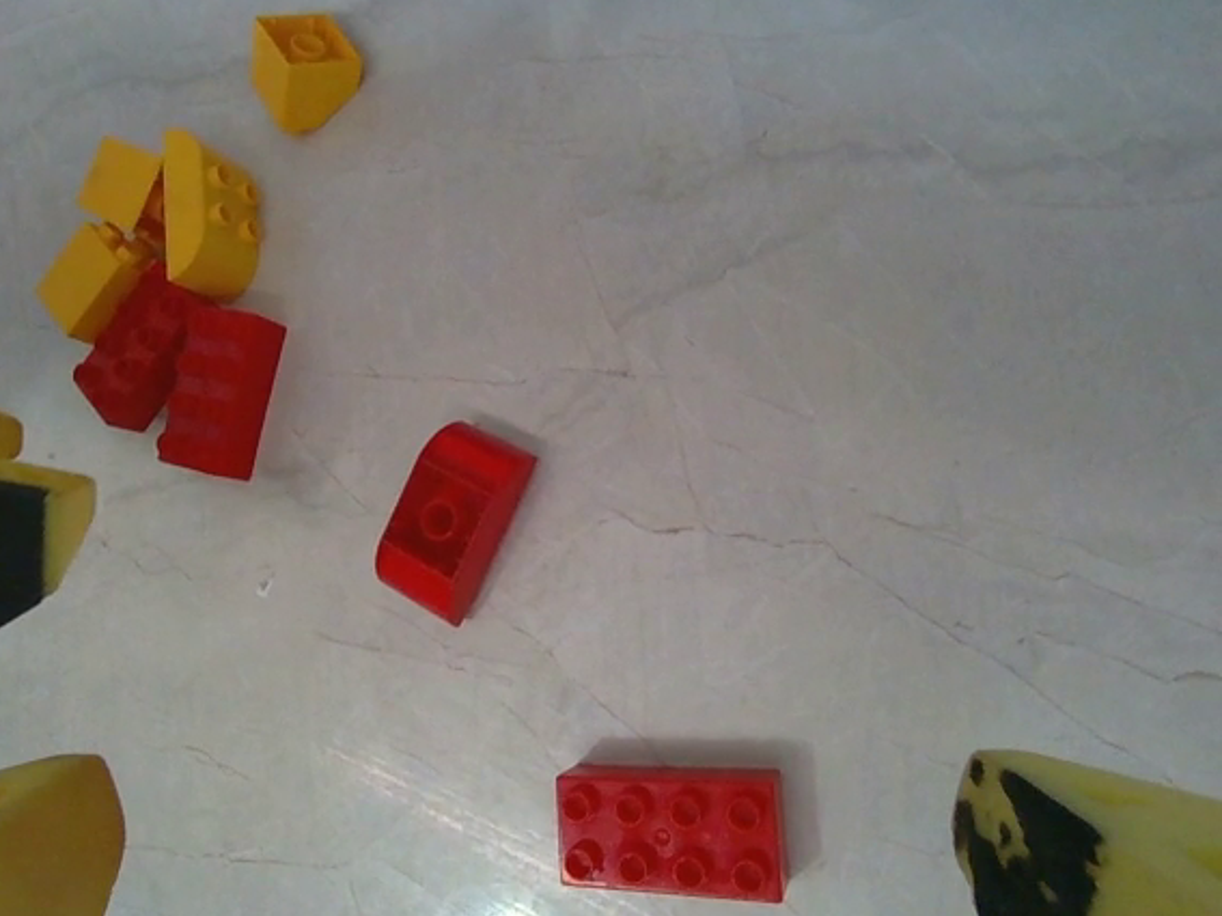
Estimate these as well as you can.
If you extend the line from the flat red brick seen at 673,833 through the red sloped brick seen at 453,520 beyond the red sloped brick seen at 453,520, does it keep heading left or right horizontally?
left

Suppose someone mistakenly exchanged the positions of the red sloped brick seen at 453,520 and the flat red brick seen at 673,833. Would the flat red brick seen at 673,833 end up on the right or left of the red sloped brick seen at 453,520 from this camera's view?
left

